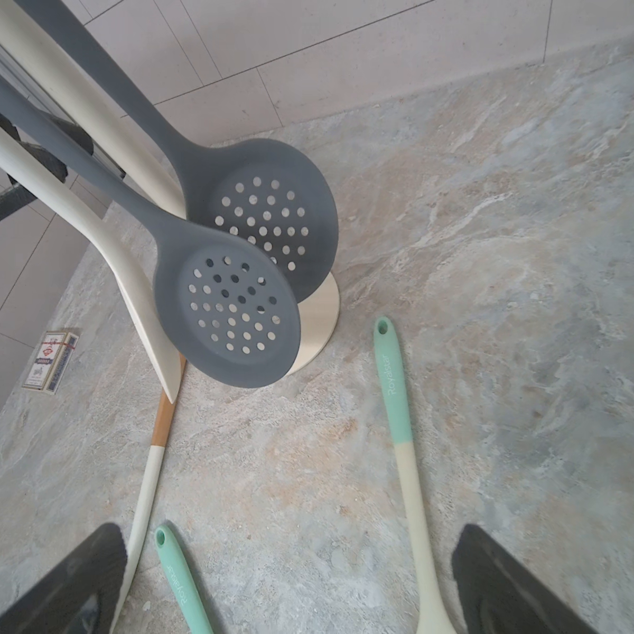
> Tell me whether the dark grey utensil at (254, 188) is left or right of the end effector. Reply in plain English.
left
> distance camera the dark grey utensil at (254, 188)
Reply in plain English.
Somewhere near 0.233 m.
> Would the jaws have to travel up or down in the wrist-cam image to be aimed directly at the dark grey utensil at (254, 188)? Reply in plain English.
Head up to aim at the dark grey utensil at (254, 188).
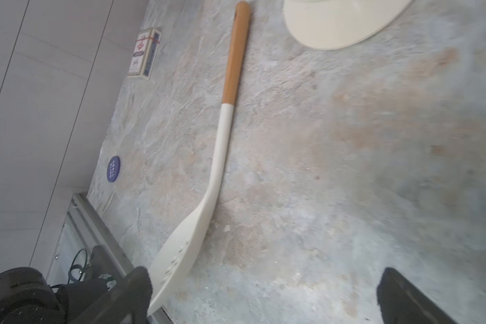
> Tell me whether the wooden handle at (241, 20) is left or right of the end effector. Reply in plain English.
left
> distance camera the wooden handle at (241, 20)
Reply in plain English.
Somewhere near 0.293 m.
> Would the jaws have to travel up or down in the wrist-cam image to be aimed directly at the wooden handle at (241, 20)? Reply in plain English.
Head up to aim at the wooden handle at (241, 20).
